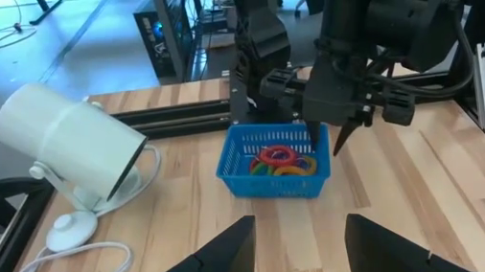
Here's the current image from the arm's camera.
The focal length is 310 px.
- the blue bin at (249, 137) horizontal side vs hand: Left.
- fingertip plane to the blue bin: 39.4 cm.
